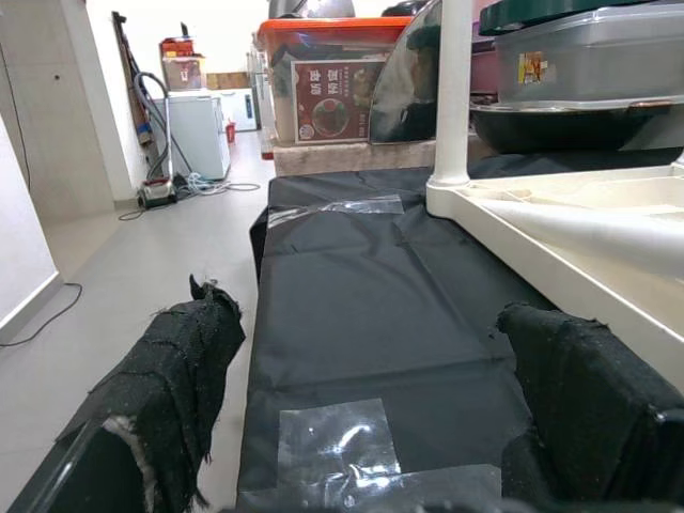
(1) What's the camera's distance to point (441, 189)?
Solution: roughly 52.7 centimetres
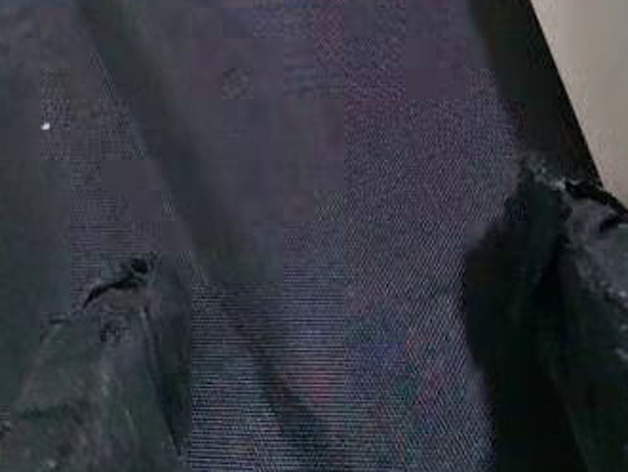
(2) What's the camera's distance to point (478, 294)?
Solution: roughly 10.7 centimetres
